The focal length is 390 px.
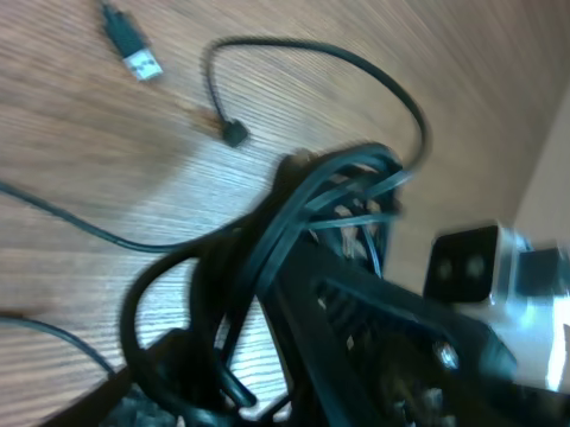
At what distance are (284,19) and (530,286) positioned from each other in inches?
7.90

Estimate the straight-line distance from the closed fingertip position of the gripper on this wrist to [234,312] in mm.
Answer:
16

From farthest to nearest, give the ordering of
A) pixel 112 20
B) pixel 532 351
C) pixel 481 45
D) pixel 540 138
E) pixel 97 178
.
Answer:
pixel 540 138 > pixel 481 45 > pixel 97 178 > pixel 112 20 > pixel 532 351

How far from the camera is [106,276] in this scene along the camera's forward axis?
8.49 inches

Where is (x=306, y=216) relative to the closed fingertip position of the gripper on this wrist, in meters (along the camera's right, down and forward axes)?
(0.006, -0.033, 0.021)

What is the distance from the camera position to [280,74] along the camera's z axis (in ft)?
0.82

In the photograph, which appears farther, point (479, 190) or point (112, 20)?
point (479, 190)

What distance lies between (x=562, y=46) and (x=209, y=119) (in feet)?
2.01

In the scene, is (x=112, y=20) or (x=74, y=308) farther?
(x=74, y=308)

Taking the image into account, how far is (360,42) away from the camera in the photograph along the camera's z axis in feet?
0.95

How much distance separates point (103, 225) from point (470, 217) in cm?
49.2

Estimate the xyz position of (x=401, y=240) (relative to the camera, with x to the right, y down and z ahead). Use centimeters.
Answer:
(13.0, 3.0, 42.6)

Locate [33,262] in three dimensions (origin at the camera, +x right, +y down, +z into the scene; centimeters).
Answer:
(-12.3, 2.4, 18.9)

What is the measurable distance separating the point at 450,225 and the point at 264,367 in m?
0.31

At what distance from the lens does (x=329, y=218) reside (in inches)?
4.94

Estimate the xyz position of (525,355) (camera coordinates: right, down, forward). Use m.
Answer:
(0.098, 0.058, 0.155)

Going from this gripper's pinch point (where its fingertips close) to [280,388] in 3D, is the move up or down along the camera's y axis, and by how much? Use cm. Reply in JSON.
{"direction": "down", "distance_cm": 13.1}

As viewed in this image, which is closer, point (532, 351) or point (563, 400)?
point (563, 400)

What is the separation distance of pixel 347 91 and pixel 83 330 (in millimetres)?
241

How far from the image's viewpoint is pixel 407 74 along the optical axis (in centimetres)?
34.1

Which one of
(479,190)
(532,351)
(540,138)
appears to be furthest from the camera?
(540,138)

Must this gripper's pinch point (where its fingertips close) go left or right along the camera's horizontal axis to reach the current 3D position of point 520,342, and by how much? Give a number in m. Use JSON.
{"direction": "right", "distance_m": 0.097}

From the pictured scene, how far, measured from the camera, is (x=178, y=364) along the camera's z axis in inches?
2.86

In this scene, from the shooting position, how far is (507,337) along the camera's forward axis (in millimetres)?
158

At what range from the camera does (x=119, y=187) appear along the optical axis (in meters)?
0.20

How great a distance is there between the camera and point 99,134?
0.624 ft

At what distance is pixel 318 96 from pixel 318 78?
0.01 m
